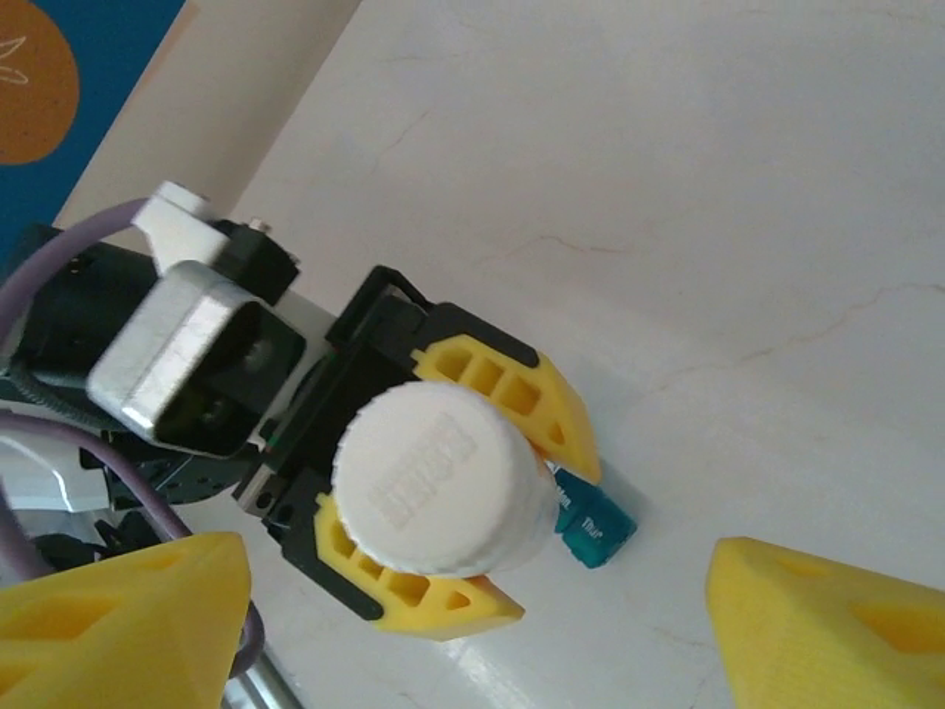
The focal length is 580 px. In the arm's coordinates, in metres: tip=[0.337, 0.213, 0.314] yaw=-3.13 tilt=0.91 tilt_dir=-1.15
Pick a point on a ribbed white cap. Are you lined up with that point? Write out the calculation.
Ribbed white cap: pixel (445, 494)
Going straight down, the gripper lands at: (707, 563)
Gap right in the image: about -0.016 m
Gap up in the image: about 0.013 m
Image right, in the arm's axes = (cos(yaw), sin(yaw)) = (cos(-3.13), sin(-3.13)) = (-1.000, -0.012)
Image up, in the arm's axes = (-sin(yaw), cos(yaw)) = (0.012, -1.000)
Move = gap right * image right + gap up * image up = -0.016 * (-1.000, -0.012) + 0.013 * (0.012, -1.000) = (0.016, -0.013) m
Target = tip + move = (0.337, 0.213) + (0.016, -0.013) = (0.353, 0.200) m
Distance to move = sqrt(0.016^2 + (-0.013)^2) = 0.021 m
Lined up (within 0.02 m)? 0.021 >= 0.02, so no
